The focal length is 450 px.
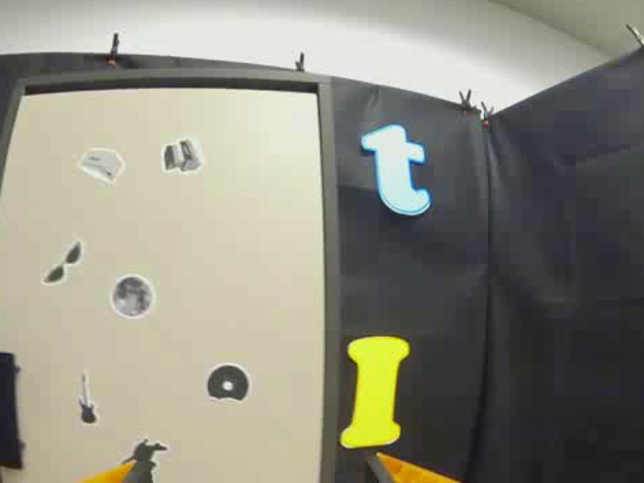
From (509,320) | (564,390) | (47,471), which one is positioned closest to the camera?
(47,471)

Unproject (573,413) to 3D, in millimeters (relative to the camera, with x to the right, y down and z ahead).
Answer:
(572, 408, 782)

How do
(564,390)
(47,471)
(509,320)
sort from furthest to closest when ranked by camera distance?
(509,320) → (564,390) → (47,471)

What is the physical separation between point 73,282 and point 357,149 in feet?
2.814

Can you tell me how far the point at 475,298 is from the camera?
1.154 metres

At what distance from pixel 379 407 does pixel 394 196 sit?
1.953ft

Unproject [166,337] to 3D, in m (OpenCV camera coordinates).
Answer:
(-0.149, 0.105, 0.395)

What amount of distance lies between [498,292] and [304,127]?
0.845 meters

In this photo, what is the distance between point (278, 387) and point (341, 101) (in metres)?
0.924

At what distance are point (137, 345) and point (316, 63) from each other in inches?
49.99

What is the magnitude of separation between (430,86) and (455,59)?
28.8 cm

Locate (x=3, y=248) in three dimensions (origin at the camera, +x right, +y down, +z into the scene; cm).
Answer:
(-33.0, 0.4, 37.0)

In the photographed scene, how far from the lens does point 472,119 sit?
128.8 cm

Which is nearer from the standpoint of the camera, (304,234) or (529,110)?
(304,234)

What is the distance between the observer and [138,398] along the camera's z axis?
0.374 metres

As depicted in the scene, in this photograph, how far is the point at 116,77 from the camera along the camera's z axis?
44.3cm

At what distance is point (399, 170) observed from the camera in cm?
113.9

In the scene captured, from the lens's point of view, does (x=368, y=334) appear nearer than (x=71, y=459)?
No

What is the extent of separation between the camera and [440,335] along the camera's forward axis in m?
1.098

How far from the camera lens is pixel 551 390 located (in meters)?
0.861

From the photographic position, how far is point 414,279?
1.100m

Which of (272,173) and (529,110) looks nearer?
(272,173)

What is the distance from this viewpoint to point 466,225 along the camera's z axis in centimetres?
119.4
